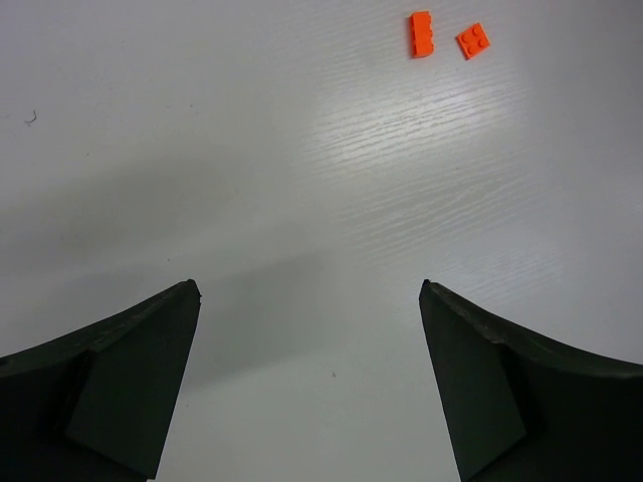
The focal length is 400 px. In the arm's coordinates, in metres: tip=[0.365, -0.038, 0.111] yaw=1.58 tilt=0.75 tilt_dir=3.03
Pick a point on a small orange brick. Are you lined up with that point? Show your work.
Small orange brick: pixel (474, 40)
Where the gripper would land if it went straight down: (295, 250)
Gap right in the picture ~ 0.112 m
Gap up in the picture ~ 0.130 m
Picture right, in the arm's axes = (cos(yaw), sin(yaw)) = (cos(1.58), sin(1.58)) = (-0.009, 1.000)
Picture up, in the arm's axes = (-sin(yaw), cos(yaw)) = (-1.000, -0.009)
Move = gap right * picture right + gap up * picture up = 0.112 * (-0.009, 1.000) + 0.130 * (-1.000, -0.009) = (-0.131, 0.111) m
Target = tip + move = (0.365, -0.038) + (-0.131, 0.111) = (0.234, 0.073) m
Distance to move = sqrt((-0.131)**2 + 0.111**2) = 0.172 m
Lined up (within 0.02 m)? 0.172 >= 0.02, so no
